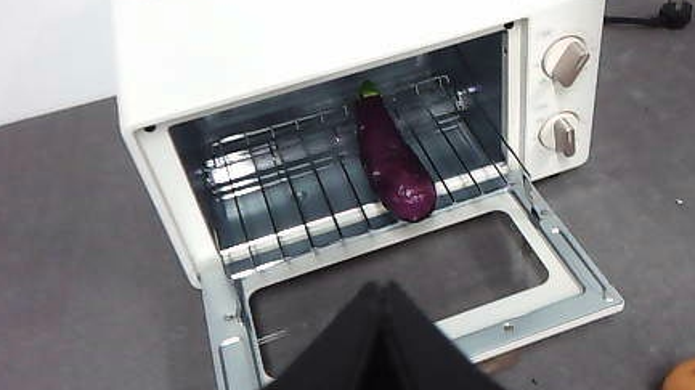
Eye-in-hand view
the small glossy dark purple eggplant distance (gripper tips) ... 43.2 cm
